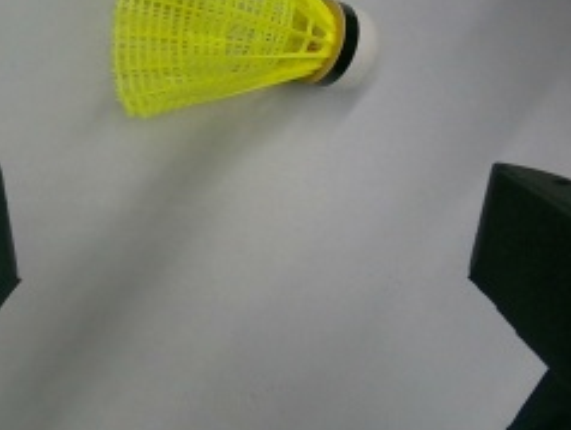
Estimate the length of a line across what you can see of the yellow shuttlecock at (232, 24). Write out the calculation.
Actual span ≈ 7.9 cm
Edges: (116, 24), (370, 24)
Span in the image = 370 - 116 = 254 px
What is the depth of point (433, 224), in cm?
19.5
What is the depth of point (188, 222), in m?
0.17
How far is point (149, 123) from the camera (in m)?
0.17
